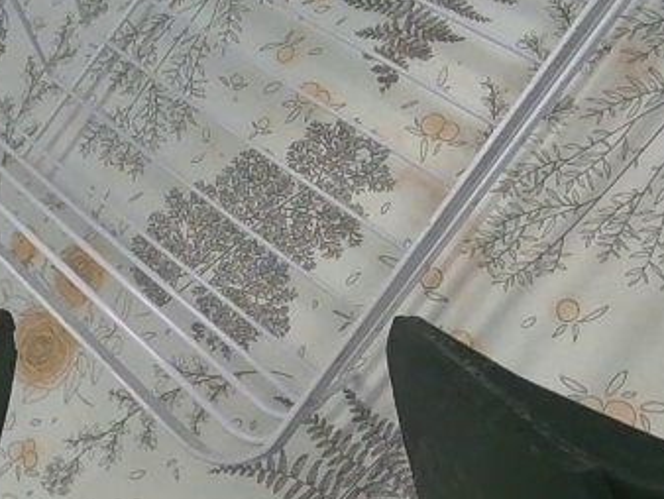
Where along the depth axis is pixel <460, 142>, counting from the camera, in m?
0.33 metres
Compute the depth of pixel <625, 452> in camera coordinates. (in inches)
3 inches
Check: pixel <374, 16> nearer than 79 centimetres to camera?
yes
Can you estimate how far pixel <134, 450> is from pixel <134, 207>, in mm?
116 millimetres
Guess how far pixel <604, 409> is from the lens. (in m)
0.30 metres
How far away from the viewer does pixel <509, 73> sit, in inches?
13 inches
